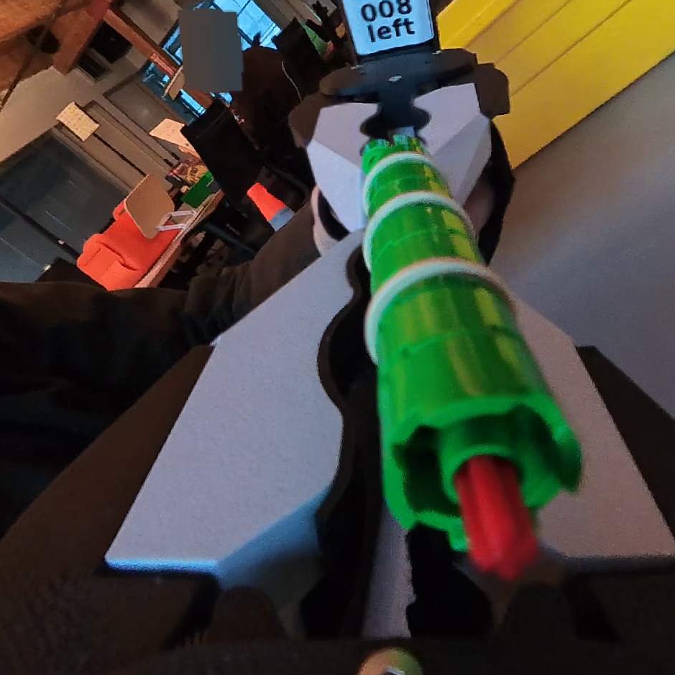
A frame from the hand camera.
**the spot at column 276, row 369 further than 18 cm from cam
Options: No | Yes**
No

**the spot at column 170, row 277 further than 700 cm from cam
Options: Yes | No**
No

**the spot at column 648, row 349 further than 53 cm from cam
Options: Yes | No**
No

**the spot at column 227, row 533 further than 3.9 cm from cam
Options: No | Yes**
Yes

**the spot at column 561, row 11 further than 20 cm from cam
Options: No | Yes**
Yes

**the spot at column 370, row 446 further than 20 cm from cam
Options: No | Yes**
Yes

